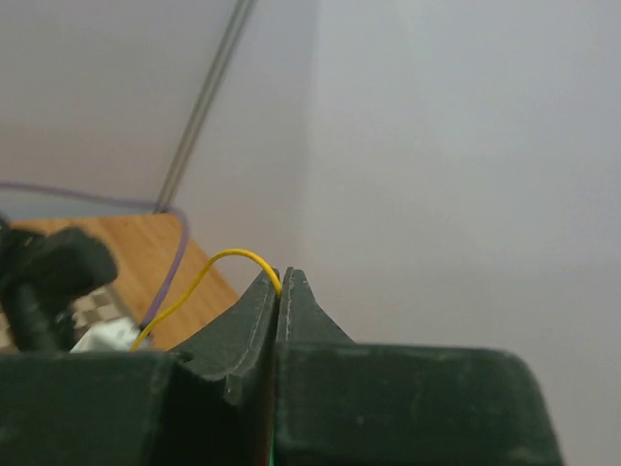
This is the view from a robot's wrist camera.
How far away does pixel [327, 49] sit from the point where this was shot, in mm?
801 mm.

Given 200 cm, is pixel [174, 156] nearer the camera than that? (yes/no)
Yes.

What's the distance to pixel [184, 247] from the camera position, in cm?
104.1 cm.

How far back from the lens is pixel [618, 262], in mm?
561 mm.

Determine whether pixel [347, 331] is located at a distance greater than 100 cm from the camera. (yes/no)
No.

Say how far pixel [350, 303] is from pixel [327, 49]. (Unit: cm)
49.1 cm.

